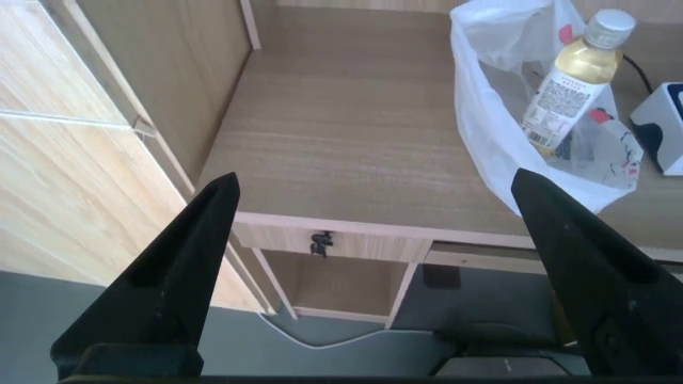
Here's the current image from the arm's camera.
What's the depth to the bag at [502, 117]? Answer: 39.2 cm.
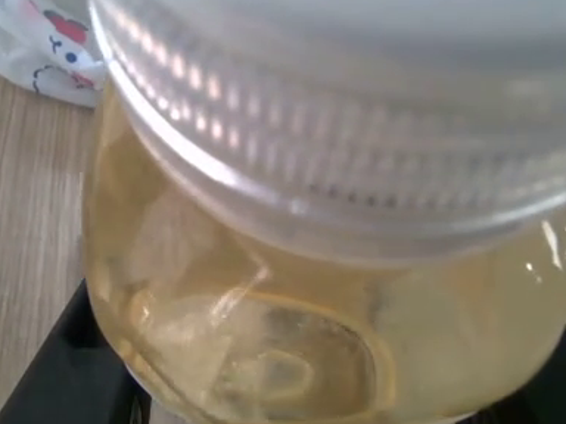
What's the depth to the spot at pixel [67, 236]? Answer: 27.1 cm.
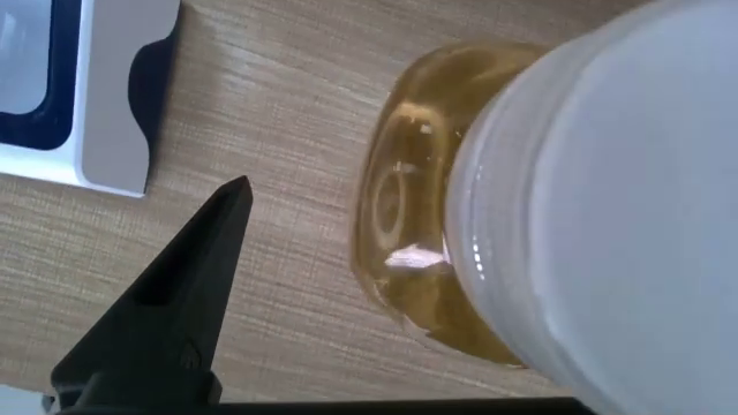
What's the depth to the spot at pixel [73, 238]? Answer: 19.9 cm.
